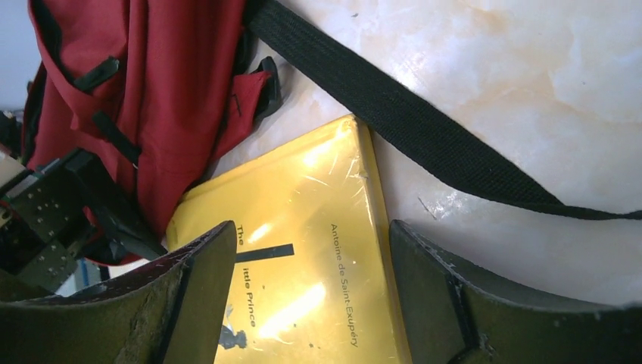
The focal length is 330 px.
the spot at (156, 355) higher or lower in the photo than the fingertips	lower
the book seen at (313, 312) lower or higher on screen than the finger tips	lower
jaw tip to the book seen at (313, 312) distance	0.05 m
